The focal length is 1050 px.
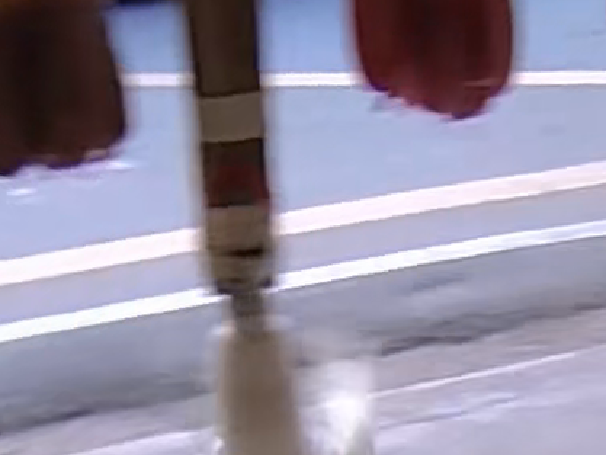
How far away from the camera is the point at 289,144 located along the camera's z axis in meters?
2.94

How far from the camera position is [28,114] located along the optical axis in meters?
0.49

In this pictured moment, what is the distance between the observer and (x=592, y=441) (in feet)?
7.57

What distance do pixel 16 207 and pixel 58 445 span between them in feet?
7.00

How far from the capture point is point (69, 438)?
109.24 inches

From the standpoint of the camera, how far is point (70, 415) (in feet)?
9.13

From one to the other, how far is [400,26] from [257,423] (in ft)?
0.77

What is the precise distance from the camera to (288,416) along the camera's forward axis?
595 millimetres

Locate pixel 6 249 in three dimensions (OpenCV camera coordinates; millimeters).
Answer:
(-203, 15, 764)

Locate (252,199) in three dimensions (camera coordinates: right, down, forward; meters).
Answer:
(-0.026, -0.015, 0.566)

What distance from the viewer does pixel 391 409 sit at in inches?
92.36

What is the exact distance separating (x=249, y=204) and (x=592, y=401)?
1.93 meters

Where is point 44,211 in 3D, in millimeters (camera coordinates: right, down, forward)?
(-181, -12, 779)

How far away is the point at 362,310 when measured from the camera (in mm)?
2800

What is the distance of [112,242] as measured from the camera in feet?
2.66
